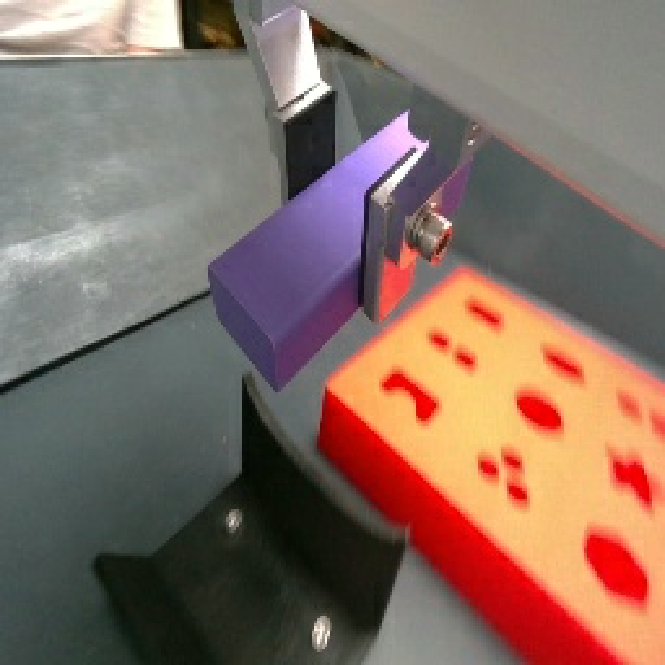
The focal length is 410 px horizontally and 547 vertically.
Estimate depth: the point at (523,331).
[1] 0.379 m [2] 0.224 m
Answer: 1
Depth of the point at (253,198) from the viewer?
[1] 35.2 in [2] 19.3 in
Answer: 2
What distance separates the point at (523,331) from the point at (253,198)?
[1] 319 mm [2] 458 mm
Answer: 1
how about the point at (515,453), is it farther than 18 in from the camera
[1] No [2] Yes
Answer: 1
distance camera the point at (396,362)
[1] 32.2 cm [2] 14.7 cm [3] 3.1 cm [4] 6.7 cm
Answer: 1
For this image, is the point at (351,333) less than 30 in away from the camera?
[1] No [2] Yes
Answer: 2
